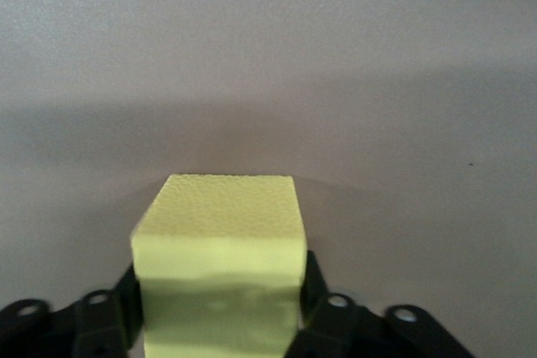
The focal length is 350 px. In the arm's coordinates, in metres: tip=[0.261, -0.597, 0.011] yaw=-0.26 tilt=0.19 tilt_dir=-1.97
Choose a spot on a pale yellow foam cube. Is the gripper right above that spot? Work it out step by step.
Pale yellow foam cube: pixel (220, 272)
Going straight down, the gripper lands at: (227, 277)
Error right in the picture ≈ 0.001 m
Error up in the picture ≈ 0.027 m
Picture right, in the arm's axes = (cos(yaw), sin(yaw)) = (cos(-0.26), sin(-0.26)) = (0.966, -0.257)
Picture up, in the arm's axes = (-sin(yaw), cos(yaw)) = (0.257, 0.966)
Move = error right · picture right + error up · picture up = 0.001 · (0.966, -0.257) + 0.027 · (0.257, 0.966) = (0.008, 0.026) m
Goal = tip + move = (0.261, -0.597) + (0.008, 0.026) = (0.269, -0.571) m
Distance to move = √(0.008² + 0.026²) = 0.027 m
Lined up (within 0.02 m)? 0.027 ≥ 0.02, so no
